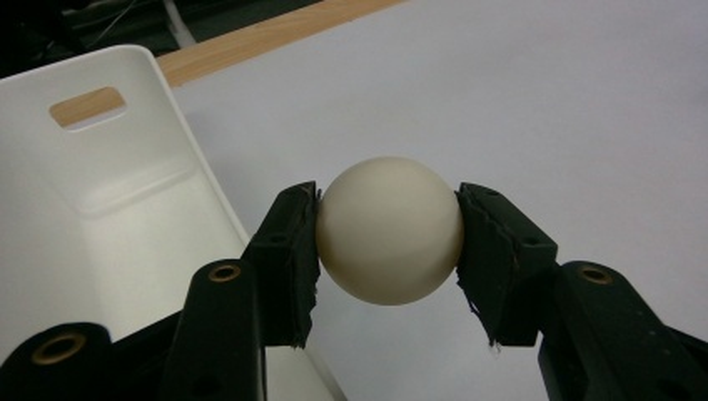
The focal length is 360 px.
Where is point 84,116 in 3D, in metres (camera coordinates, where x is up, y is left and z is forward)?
(0.077, 0.244, 0.325)

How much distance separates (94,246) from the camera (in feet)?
0.800

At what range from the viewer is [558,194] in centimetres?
26.4

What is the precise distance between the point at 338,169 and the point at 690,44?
39.5 cm

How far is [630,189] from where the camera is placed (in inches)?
10.45

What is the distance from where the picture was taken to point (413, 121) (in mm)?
312

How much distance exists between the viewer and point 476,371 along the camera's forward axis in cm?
19.5

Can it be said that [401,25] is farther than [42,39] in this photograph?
No

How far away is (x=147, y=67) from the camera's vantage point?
0.219 metres

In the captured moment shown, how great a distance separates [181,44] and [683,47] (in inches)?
67.02

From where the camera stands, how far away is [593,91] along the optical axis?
333mm

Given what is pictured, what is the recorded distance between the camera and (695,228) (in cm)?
24.6

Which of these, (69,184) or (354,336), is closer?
(354,336)

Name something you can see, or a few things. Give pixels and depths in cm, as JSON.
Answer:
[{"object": "cream ball", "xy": [389, 229], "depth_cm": 7.5}]

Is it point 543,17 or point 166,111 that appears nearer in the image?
point 166,111

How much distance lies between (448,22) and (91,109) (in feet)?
1.232

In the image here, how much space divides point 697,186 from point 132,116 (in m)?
0.409

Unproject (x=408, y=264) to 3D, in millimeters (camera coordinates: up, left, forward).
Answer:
(-13, -11, 76)
